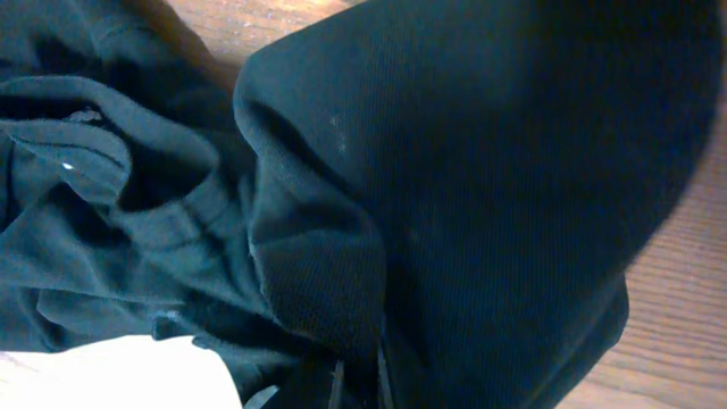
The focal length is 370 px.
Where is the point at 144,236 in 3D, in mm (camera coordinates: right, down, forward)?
(-103, 16, 176)

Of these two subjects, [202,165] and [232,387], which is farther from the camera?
[232,387]

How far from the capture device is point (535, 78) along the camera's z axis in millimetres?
185

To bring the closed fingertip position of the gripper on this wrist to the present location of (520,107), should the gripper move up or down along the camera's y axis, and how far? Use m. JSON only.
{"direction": "up", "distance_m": 0.083}

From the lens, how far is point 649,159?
18.9 cm

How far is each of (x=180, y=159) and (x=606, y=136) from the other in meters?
0.215

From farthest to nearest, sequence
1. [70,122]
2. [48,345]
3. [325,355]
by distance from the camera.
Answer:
1. [48,345]
2. [70,122]
3. [325,355]

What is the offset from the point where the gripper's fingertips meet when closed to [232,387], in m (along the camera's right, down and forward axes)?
(-0.082, 0.085, 0.142)

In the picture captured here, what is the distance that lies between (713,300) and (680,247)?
3.8 cm

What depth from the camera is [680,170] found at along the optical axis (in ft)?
0.631

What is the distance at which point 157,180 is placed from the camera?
18.5cm

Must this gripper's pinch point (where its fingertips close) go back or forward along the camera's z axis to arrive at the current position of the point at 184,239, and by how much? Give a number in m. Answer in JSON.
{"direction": "forward", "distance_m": 0.081}

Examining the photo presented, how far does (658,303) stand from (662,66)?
0.130 m

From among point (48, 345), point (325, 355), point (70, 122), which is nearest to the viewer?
point (325, 355)

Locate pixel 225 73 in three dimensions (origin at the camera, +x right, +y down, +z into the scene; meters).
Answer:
(-0.073, -0.071, 0.200)

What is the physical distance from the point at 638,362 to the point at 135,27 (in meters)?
0.339

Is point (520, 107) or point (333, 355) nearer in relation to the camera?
point (333, 355)

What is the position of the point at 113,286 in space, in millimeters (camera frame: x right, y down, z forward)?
(-122, 42, 180)

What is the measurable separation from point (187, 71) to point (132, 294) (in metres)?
0.118

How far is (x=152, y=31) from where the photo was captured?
0.639 ft

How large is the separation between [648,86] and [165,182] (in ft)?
0.813

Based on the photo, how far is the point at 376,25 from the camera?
18.1 cm

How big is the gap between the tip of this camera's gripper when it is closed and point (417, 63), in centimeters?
13.8

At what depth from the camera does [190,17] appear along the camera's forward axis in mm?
196

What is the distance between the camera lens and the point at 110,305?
0.201 meters

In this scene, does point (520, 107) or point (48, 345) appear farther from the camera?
point (48, 345)

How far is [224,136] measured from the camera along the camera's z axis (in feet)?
0.609
